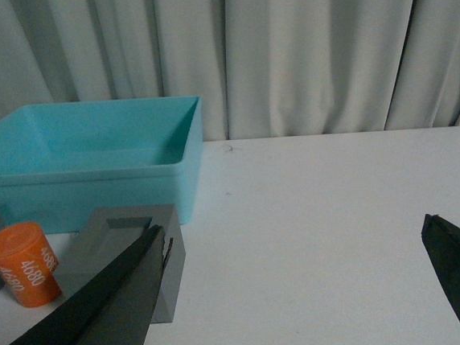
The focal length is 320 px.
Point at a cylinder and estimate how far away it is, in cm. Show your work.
Pixel: (29, 263)
Opposite edges: (7, 227), (47, 303)
Apparent span = √((47 − 7)² + (303 − 227)²) = 86 px
Actual span ≈ 9.1 cm
Distance from the camera = focal length × actual span ÷ apparent span = 320 × 9.1 ÷ 86 = 33.9 cm
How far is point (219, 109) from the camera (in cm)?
61.4
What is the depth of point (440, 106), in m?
0.644
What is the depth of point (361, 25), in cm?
53.6
